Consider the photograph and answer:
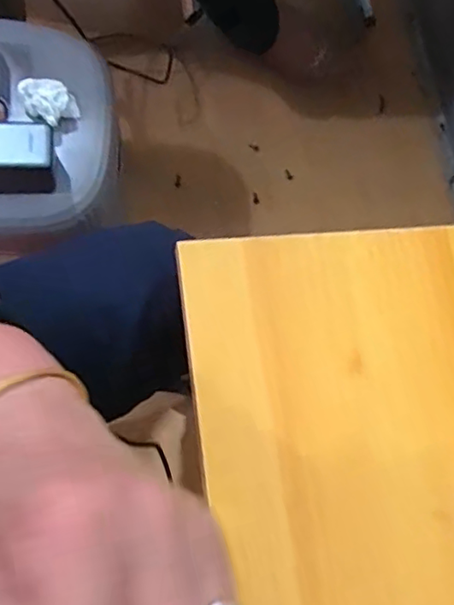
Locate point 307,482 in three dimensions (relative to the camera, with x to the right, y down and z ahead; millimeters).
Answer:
(48, 108, 363)

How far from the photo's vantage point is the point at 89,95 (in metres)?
0.633

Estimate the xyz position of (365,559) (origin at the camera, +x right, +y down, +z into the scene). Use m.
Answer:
(0.081, 0.152, 0.359)

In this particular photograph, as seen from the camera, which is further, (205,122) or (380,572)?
(205,122)

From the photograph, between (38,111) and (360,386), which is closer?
(360,386)

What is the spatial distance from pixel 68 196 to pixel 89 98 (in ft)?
0.396

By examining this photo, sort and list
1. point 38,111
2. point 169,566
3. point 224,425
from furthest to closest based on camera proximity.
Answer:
point 38,111 > point 224,425 > point 169,566

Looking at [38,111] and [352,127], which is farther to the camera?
[352,127]

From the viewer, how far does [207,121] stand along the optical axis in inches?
37.90

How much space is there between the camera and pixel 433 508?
0.375 meters

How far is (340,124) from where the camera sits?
103.7cm

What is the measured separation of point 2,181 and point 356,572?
0.440m

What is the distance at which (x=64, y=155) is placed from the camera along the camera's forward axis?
602 mm

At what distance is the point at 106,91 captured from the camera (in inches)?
25.59

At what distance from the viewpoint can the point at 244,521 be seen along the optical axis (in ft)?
1.146

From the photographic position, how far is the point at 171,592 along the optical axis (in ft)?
0.483

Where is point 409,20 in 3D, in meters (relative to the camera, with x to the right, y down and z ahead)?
(0.388, -0.603, 1.287)

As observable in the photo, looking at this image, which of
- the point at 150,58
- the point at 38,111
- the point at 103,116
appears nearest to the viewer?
the point at 38,111

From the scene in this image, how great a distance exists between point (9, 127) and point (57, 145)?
0.068 meters

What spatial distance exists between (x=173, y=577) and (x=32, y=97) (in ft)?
1.760

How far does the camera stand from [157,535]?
0.150m

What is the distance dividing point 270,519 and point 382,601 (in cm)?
7.9

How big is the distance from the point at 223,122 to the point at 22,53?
41.1cm
